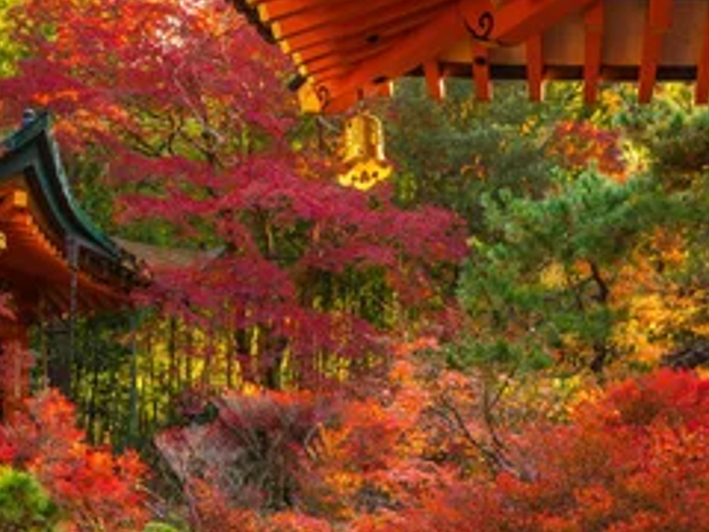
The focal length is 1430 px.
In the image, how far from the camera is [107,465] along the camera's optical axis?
39.7 feet

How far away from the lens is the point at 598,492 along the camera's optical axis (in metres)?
8.46

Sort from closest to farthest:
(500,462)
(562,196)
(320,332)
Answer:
1. (500,462)
2. (562,196)
3. (320,332)

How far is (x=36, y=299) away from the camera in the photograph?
16.7 meters

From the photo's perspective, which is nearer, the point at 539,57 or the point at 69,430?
the point at 539,57

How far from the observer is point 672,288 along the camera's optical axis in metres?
13.3

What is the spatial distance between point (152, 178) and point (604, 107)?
6497 mm

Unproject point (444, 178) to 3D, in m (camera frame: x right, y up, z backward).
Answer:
(1.38, 1.34, -22.47)

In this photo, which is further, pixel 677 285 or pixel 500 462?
pixel 677 285

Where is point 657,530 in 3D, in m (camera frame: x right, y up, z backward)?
(1.78, -1.57, -8.50)

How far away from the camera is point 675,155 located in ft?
39.8

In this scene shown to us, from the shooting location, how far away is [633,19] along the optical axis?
427 cm

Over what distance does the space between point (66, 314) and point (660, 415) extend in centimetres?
1026

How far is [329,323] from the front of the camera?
18.2 meters

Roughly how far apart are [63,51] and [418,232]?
17.5ft

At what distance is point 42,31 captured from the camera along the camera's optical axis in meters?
21.6

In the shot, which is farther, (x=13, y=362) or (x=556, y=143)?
(x=556, y=143)

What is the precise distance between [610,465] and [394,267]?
34.3 ft

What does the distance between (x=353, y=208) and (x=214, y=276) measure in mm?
1956

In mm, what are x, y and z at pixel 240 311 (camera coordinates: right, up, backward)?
(-1458, -587, -18212)

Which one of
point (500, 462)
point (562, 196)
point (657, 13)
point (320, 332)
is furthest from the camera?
point (320, 332)

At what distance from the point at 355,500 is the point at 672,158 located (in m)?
4.01

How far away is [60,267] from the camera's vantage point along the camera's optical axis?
15.4m
